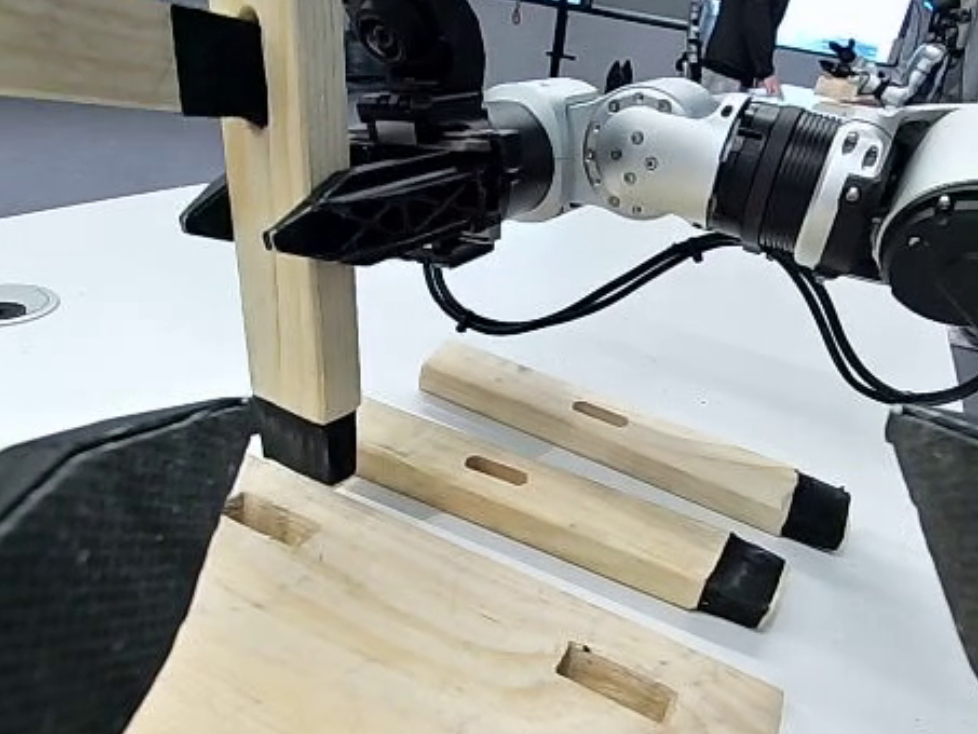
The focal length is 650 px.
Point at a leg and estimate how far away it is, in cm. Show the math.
Position in the image: (283, 160)
Edge pixels: (226, 161), (349, 156)
Apparent size = √((349 - 226)² + (161 - 156)²) = 123 px
Actual size ≈ 4.2 cm
Depth = focal length · actual size / apparent size = 650 · 4.2 / 123 = 22.2 cm
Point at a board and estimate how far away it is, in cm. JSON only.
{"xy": [417, 724], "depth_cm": 18.2}
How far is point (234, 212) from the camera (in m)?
0.233
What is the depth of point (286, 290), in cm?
23.8
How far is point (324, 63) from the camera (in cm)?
21.2
